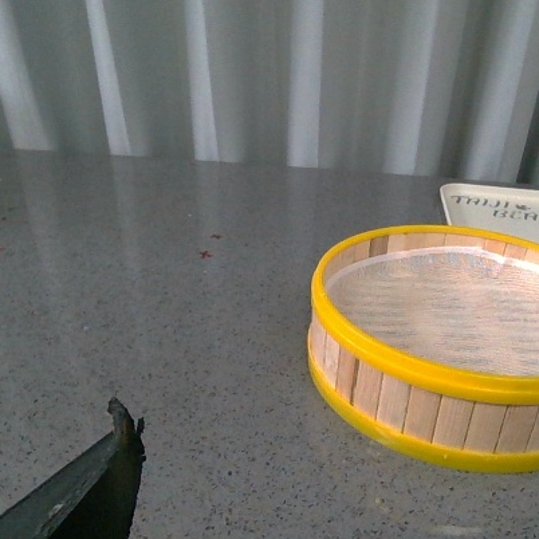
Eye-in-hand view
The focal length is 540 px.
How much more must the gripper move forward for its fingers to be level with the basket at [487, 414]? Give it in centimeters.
Around 15.1cm to go.

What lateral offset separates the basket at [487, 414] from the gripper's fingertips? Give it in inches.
That's 3.4in to the right.

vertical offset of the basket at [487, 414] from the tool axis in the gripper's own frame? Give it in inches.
You'd move 4.5in down.

